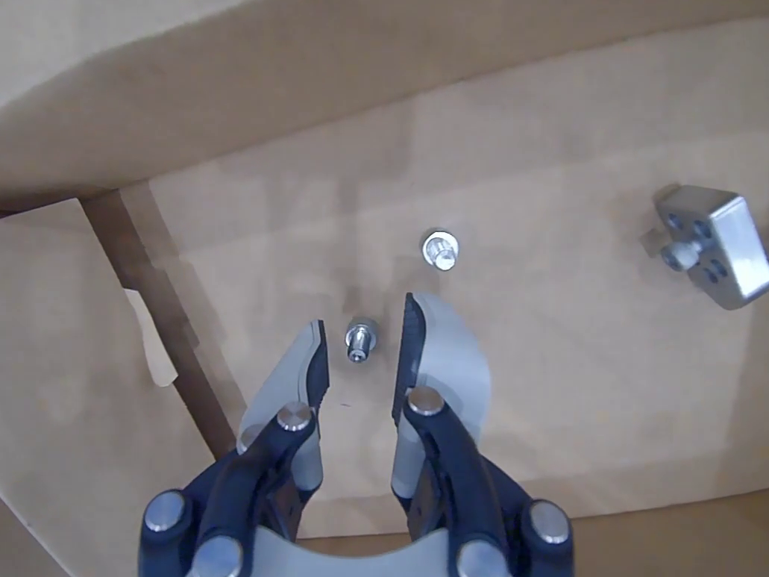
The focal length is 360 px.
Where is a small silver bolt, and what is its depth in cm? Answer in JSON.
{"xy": [358, 340], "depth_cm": 13.8}
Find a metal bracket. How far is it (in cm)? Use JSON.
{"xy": [713, 249], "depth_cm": 10.0}
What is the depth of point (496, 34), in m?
0.082
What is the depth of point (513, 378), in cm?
14.5
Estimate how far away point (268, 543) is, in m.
0.063
